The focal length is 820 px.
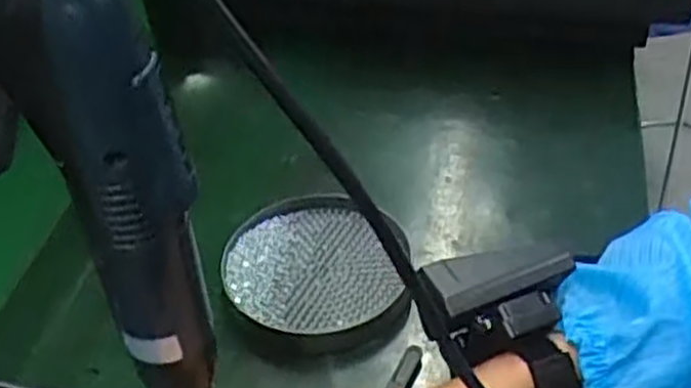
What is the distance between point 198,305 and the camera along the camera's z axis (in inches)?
11.71

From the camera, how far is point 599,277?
1.224 feet

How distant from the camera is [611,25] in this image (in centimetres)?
64.2

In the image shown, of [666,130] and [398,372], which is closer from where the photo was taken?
[398,372]

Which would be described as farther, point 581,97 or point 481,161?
point 581,97

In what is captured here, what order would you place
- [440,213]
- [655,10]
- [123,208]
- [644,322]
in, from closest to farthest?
1. [123,208]
2. [644,322]
3. [440,213]
4. [655,10]

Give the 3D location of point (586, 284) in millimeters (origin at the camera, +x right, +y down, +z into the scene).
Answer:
(113, 42, 377)

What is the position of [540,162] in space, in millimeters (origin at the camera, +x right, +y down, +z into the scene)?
(140, -23, 581)

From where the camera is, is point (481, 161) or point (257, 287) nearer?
point (257, 287)

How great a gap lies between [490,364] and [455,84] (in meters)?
0.353

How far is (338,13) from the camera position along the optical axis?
0.629 meters

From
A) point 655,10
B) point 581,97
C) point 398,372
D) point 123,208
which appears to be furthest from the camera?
point 581,97

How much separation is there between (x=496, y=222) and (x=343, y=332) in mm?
138

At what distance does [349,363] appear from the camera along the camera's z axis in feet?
1.515

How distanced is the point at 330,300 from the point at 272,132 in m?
0.153

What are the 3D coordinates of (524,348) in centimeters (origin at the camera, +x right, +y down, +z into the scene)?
(7.6, 6.6, 34.5)

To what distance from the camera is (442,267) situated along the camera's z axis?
1.167 ft

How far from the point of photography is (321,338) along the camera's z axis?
45.7cm

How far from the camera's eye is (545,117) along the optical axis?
68.0 centimetres

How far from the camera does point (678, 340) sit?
1.151 ft

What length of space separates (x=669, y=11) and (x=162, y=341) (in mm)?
502

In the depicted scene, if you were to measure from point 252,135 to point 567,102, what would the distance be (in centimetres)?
28.7
